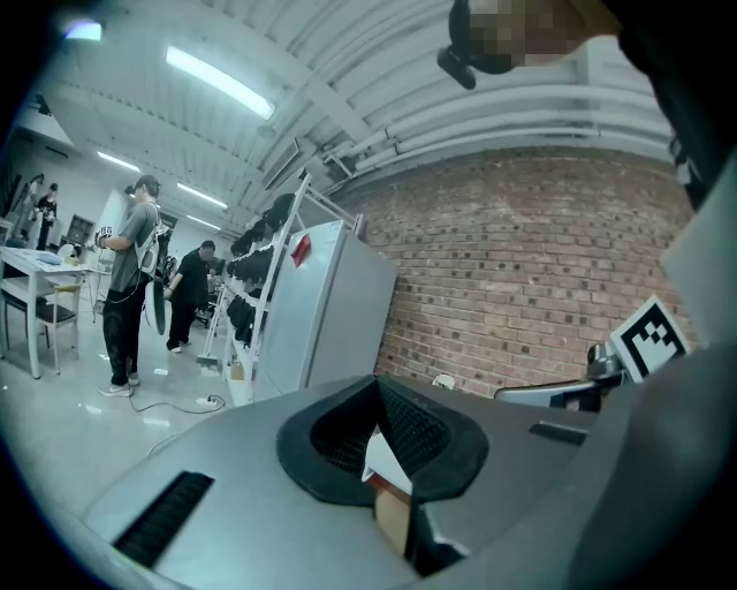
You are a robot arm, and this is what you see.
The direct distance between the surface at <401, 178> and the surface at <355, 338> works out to 57 in.
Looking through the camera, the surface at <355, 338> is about 34 in away.
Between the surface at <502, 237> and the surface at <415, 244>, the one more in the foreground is the surface at <502, 237>.
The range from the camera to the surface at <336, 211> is 54 in.
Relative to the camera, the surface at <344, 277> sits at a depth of 30 in.
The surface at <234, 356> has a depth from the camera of 57 in.
